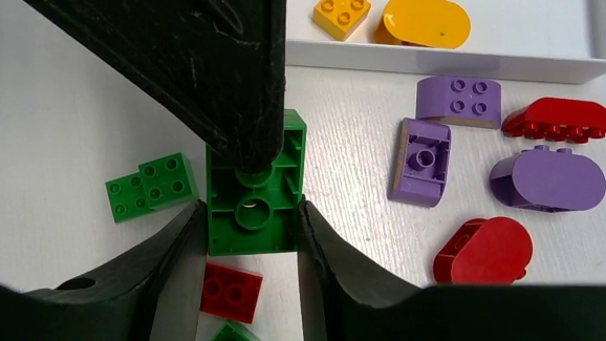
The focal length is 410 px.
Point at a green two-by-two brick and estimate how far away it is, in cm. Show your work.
Location: (161, 185)
Endpoints: (143, 163), (157, 208)
Size in the image = √((157 − 143)² + (208 − 163)²) = 47 px
True size ≈ 3.2 cm
Depth = focal length × true size / size in the image = 410 × 3.2 / 47 = 27.9 cm
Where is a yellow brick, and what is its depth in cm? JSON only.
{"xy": [339, 14], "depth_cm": 30.9}
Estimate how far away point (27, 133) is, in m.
0.320
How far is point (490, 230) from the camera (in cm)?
27.2
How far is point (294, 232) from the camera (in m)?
0.145
